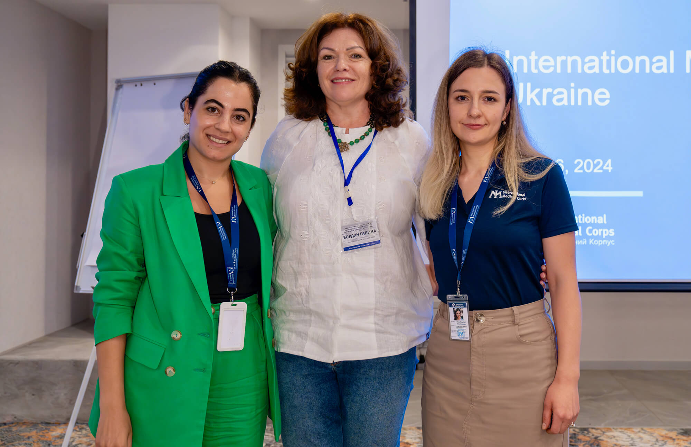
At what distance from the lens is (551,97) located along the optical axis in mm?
3068

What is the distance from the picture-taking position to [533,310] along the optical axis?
135 cm

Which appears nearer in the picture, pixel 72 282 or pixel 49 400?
pixel 49 400

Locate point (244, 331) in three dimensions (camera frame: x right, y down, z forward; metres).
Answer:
(-0.28, 0.30, 1.36)

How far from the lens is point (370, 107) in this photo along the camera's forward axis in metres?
1.64

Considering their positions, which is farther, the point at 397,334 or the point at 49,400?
the point at 49,400

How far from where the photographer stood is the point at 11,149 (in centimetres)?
394

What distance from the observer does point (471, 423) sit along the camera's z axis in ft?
4.43

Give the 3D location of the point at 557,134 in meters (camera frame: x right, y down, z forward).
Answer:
(1.35, -0.57, 3.08)

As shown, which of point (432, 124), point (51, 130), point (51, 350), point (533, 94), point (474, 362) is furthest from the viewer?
point (51, 130)

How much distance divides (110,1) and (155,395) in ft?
14.0

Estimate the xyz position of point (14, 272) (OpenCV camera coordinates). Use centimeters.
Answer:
(-273, 40, 398)

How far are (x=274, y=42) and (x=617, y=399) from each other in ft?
15.5

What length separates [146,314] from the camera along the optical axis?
4.31 feet

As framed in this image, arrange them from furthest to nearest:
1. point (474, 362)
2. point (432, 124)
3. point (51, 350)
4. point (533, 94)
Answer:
point (51, 350) > point (533, 94) > point (432, 124) > point (474, 362)

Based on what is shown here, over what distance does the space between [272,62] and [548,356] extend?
4.89 m

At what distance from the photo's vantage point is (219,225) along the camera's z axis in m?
1.39

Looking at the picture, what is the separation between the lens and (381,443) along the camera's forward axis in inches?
57.9

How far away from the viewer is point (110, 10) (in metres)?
4.46

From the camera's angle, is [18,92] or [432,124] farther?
[18,92]

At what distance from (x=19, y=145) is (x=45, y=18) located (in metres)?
1.23

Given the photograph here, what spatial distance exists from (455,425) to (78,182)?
4.69m

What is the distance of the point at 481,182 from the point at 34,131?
4.21 m
